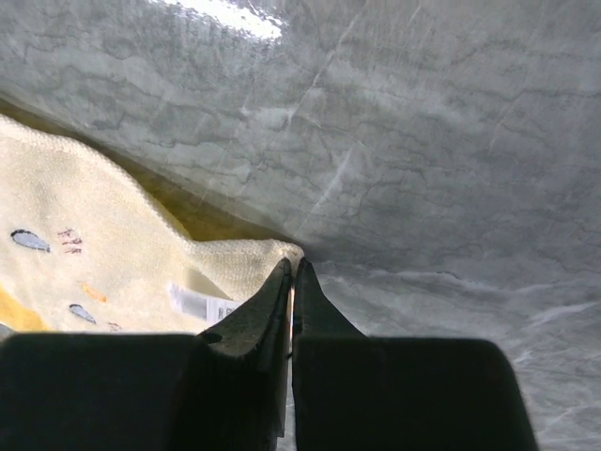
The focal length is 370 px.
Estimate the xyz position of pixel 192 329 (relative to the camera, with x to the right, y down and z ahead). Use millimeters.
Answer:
(-64, 58, 203)

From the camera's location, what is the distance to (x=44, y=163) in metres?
0.15

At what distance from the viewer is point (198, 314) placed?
0.617 feet

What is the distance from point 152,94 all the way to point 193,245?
6.2 centimetres

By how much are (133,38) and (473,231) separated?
0.12 m

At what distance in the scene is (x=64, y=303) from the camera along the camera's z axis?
9.32 inches

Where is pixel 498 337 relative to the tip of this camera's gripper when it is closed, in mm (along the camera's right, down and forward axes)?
(84, 29, 2)

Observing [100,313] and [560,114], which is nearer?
[560,114]

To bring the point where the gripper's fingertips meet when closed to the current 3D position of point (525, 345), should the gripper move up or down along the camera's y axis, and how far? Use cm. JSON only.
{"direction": "down", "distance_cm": 3.1}

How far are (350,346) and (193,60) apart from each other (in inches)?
3.95

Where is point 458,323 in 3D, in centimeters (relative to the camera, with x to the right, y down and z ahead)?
(6.2, 4.1, 15.2)

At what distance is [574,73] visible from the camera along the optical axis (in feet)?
0.27

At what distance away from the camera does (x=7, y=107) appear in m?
0.14

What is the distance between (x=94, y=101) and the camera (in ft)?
0.41

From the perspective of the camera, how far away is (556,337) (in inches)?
5.58

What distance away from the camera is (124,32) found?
0.11 metres

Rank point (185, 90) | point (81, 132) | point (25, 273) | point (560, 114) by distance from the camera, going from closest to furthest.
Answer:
point (560, 114), point (185, 90), point (81, 132), point (25, 273)

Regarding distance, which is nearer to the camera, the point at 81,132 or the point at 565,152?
the point at 565,152

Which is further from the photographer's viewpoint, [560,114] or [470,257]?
[470,257]

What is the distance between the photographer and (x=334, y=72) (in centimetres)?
9.7

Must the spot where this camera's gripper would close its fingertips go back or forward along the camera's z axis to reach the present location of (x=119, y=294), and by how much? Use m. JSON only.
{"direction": "forward", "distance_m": 0.058}

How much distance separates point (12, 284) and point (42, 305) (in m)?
0.02

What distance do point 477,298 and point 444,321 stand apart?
2.1cm

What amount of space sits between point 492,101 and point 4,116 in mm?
169

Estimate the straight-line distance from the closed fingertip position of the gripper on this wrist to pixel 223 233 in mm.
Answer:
33

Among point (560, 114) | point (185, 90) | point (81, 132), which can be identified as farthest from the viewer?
point (81, 132)

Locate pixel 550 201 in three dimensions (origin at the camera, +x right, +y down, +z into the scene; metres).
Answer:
(0.070, -0.006, 0.105)
